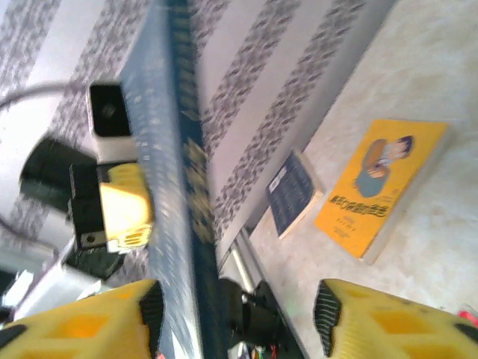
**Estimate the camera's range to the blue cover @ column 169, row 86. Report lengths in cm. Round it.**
Roughly 8 centimeters.

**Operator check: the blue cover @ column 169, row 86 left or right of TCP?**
Left.

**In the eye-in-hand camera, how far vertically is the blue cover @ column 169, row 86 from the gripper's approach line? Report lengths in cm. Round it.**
Up: 6 centimeters.

